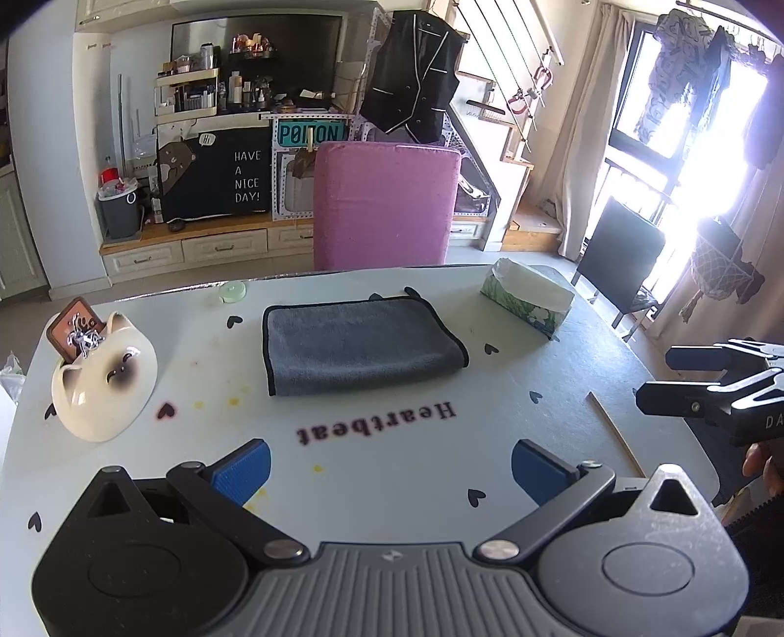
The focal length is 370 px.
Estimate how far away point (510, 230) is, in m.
2.418
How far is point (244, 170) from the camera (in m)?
1.607
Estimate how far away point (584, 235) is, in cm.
256.9
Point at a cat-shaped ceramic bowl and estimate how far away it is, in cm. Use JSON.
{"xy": [99, 394], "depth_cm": 34.4}
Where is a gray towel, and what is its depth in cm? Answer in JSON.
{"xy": [379, 341], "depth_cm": 57.4}
